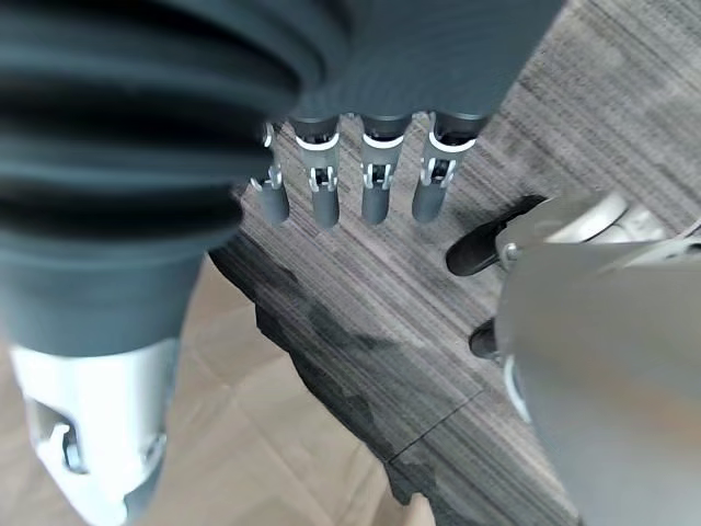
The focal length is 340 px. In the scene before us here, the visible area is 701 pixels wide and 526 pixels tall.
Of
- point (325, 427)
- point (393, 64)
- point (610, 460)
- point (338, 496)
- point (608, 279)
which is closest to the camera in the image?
point (393, 64)

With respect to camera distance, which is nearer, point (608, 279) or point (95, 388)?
point (95, 388)

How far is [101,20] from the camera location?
39 millimetres

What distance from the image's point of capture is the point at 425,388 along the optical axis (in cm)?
66.1

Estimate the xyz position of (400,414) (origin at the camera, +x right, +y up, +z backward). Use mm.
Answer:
(132, -268, -688)

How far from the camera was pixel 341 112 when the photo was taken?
0.09m

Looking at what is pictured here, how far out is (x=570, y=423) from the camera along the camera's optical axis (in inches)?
6.70

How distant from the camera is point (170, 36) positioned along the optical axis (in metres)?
0.04

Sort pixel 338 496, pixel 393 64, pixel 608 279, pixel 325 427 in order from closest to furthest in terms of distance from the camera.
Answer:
pixel 393 64
pixel 608 279
pixel 338 496
pixel 325 427

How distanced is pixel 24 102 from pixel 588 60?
2.111ft

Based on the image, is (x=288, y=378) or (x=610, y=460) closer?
(x=610, y=460)

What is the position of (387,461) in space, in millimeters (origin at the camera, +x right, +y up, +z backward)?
(111, -380, -724)

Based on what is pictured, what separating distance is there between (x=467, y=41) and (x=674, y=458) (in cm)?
15.6

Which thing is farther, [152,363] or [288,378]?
[288,378]

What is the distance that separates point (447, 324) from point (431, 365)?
0.09 metres

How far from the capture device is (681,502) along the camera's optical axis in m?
0.12

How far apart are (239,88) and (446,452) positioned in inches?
29.99

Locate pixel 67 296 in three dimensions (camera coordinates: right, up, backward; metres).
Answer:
(-0.049, -0.003, -0.063)

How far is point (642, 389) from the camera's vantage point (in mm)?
143

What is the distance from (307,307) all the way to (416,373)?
246mm

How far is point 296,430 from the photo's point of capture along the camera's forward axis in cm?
46.6

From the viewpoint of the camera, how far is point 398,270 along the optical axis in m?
0.62

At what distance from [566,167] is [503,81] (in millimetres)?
535
